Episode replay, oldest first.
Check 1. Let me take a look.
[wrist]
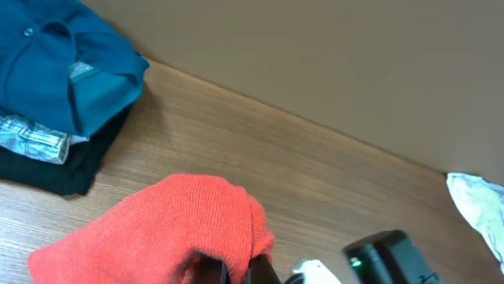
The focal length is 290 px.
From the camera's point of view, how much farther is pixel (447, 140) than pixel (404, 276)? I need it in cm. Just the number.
36.9

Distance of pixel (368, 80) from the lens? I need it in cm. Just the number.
54.0

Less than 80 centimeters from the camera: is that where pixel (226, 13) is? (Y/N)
Y.

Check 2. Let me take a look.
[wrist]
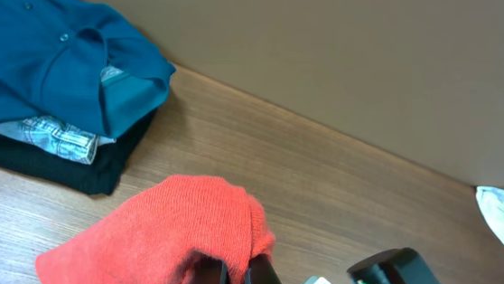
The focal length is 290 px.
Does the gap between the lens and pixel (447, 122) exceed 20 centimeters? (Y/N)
Y.

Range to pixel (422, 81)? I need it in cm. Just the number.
50.7

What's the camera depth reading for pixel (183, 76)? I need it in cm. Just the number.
56.8

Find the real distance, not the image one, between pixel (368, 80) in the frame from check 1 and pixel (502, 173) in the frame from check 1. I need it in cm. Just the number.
47.8

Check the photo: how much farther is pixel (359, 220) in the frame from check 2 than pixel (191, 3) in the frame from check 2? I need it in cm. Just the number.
8.6

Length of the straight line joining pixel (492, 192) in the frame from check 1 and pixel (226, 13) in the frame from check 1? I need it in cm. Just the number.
78.7

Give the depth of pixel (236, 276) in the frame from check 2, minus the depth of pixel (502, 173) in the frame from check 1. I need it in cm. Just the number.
-65.1

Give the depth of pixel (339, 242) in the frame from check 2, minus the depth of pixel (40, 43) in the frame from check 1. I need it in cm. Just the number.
14.4

